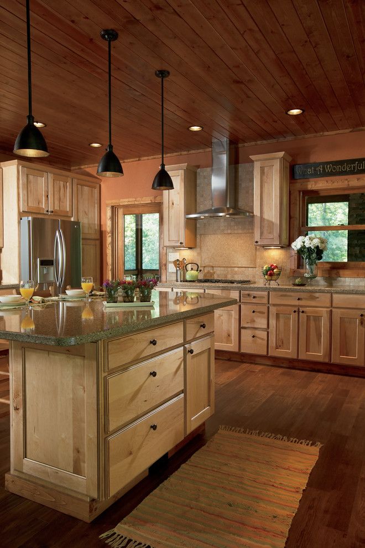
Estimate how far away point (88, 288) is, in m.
3.039
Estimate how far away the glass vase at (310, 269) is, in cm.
503.1
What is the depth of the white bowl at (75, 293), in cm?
319.3
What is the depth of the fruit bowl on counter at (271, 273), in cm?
524.2
